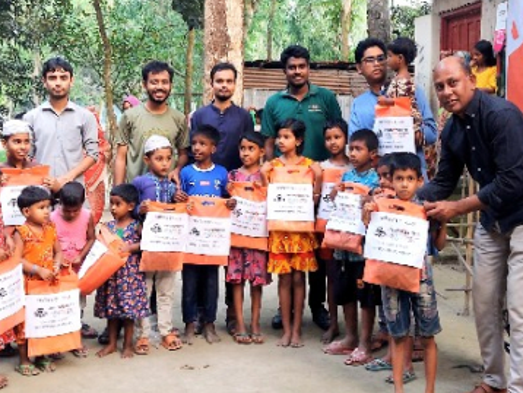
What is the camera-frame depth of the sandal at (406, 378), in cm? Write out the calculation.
Edges: (384, 379), (416, 375)
Physical size parallel to the image plane ≈ 18.6 cm
Apparent size = √((416 − 384)² + (379 − 375)²) = 32 px
Focal length ≈ 740 px
Distance from the camera = focal length × physical size / apparent size = 740 × 18.6 / 32 = 430.1 cm
